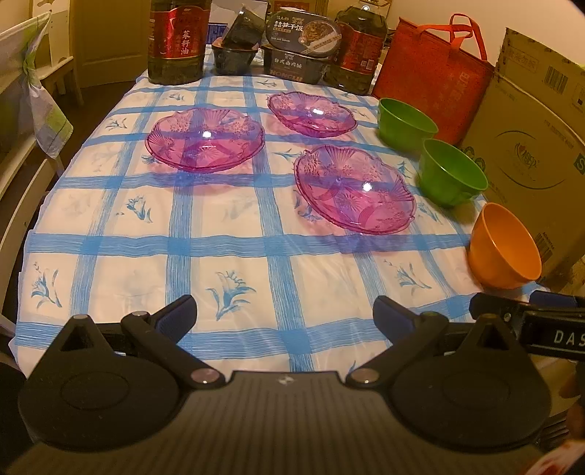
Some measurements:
Looking through the camera, the surface at (123, 84) is about 157.2 cm away.
The surface at (403, 76) sits 64.6 cm from the camera.
Of the surface at (382, 139) and the surface at (93, 156), the camera is closer to the surface at (93, 156).
The surface at (382, 257) is at a depth of 34.1 cm.
